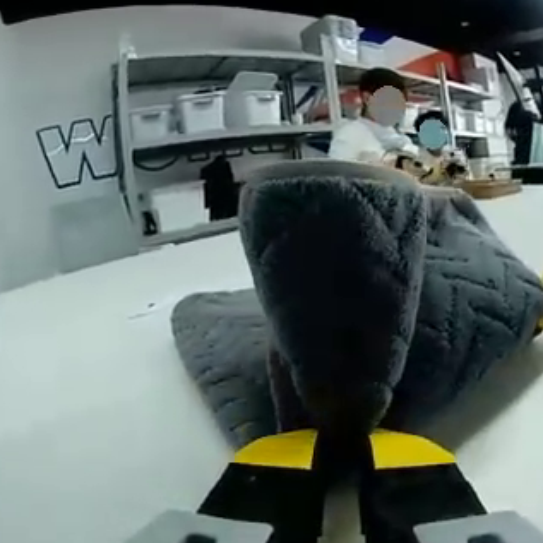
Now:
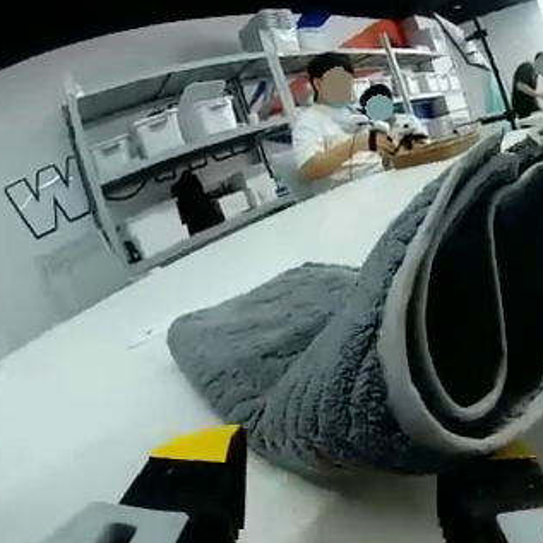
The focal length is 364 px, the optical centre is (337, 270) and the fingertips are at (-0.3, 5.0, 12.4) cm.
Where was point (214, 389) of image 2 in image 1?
[224, 390]
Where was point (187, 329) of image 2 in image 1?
[198, 311]
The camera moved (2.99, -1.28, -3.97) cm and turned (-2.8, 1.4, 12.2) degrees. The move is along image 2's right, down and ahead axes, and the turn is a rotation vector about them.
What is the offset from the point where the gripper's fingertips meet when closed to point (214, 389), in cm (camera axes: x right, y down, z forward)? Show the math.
In image 1: (224, 390)
Lens distortion: too large to triangulate
Depth ~ 23.3 cm
Right of the camera ~ -8.5 cm
Down from the camera ~ 8.3 cm
Offset = (right, down, depth) - fingertips = (-8.5, 8.3, 23.3) - (-0.3, 5.0, 12.4) = (-8.2, 3.3, 10.9) cm
Between the fingers? no
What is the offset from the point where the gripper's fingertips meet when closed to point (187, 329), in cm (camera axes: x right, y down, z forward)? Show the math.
In image 1: (198, 311)
Lens distortion: too large to triangulate
Depth ~ 33.6 cm
Right of the camera ~ -14.9 cm
Down from the camera ~ 5.9 cm
Offset = (right, down, depth) - fingertips = (-14.9, 5.9, 33.6) - (-0.3, 5.0, 12.4) = (-14.6, 0.9, 21.2) cm
Between the fingers? no
